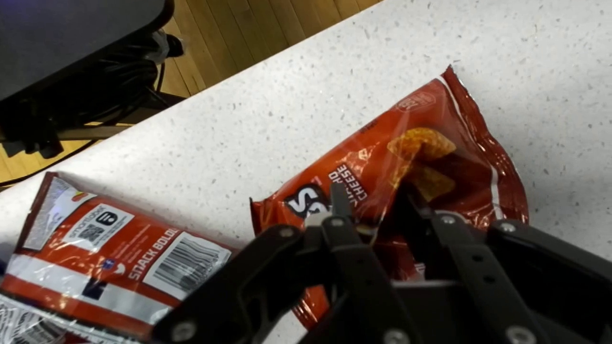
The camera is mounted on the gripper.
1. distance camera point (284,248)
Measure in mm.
approximately 112 mm
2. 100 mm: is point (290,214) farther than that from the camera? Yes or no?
yes
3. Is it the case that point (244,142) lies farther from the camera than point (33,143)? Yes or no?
no
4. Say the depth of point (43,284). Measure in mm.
approximately 195 mm
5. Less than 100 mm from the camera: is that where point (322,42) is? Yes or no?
no
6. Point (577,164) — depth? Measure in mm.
approximately 209 mm
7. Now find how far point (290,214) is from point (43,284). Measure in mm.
approximately 145 mm
